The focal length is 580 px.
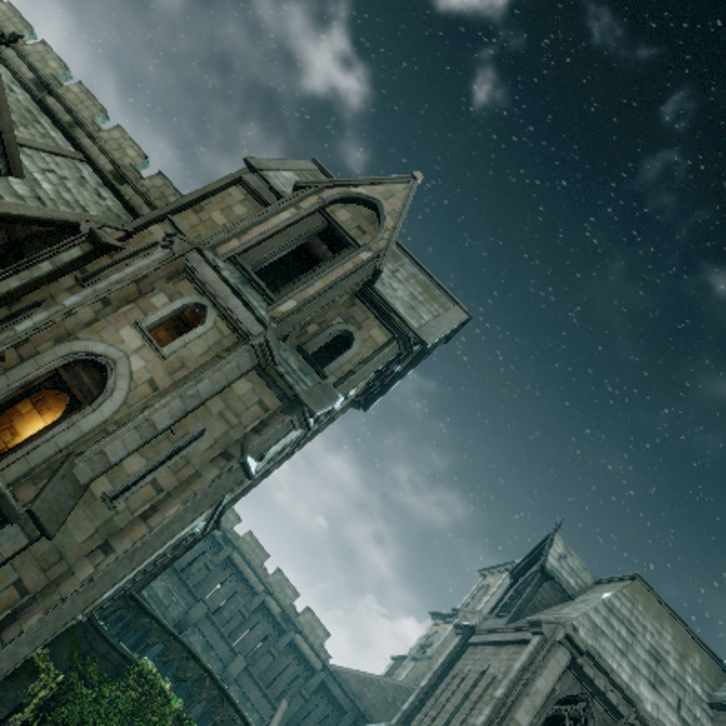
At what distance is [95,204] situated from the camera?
20204 millimetres

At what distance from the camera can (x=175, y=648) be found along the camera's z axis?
54.7ft

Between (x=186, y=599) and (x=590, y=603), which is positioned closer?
(x=590, y=603)

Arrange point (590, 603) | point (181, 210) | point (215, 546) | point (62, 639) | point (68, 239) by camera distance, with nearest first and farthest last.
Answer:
1. point (62, 639)
2. point (68, 239)
3. point (181, 210)
4. point (590, 603)
5. point (215, 546)

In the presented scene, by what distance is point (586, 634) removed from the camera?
79.7 ft

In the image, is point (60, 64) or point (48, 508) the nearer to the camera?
point (48, 508)

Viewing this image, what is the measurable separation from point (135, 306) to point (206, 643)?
2392cm

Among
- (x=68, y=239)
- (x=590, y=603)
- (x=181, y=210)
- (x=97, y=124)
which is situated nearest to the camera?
(x=68, y=239)

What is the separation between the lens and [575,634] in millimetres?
23536

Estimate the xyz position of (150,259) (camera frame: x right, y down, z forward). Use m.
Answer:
(-6.41, -3.14, 16.59)

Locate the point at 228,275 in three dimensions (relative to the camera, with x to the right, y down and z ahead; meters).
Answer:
(-4.19, -2.73, 17.35)

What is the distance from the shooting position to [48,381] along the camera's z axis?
14.6 metres

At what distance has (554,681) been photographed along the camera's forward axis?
73.6 ft

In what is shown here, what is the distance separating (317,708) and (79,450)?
29497 mm

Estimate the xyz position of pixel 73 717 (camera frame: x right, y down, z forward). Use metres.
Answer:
(-7.37, 8.87, 14.83)

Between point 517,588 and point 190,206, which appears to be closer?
point 190,206

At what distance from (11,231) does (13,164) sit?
227 cm

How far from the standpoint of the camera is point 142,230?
63.5ft

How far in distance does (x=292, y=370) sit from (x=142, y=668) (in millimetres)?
8991

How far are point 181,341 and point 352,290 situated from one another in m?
6.07

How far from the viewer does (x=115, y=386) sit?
15.1m

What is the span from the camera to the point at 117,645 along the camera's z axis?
52.2 ft

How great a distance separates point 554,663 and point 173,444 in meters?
16.2
